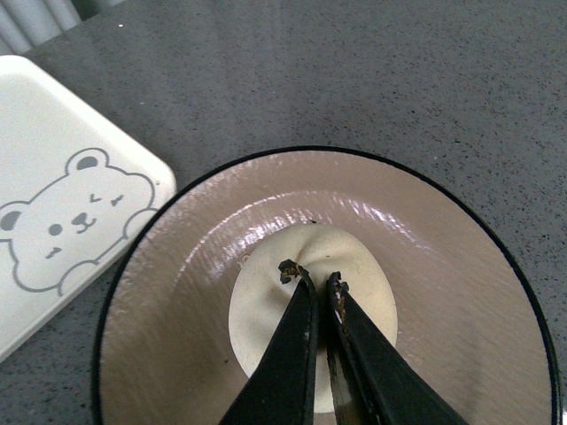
Tell me: point (x=178, y=47) or point (x=174, y=219), which is nearer the camera?

Point (x=174, y=219).

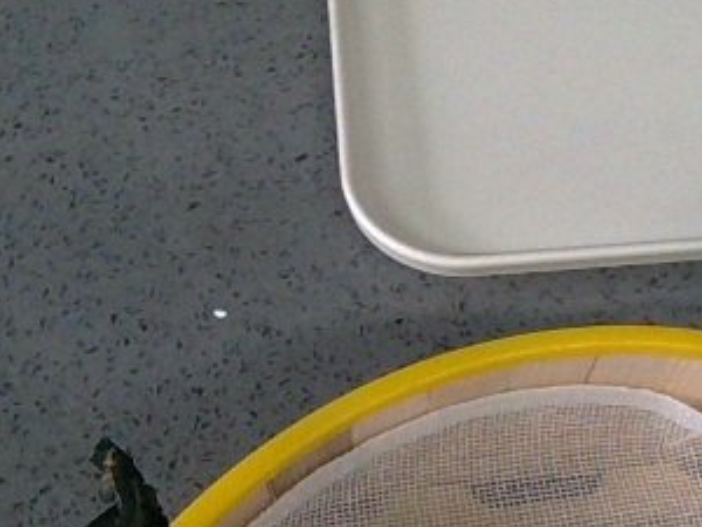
Tell me: point (x=607, y=247) or point (x=403, y=83), which is nearer the camera?

Point (x=607, y=247).

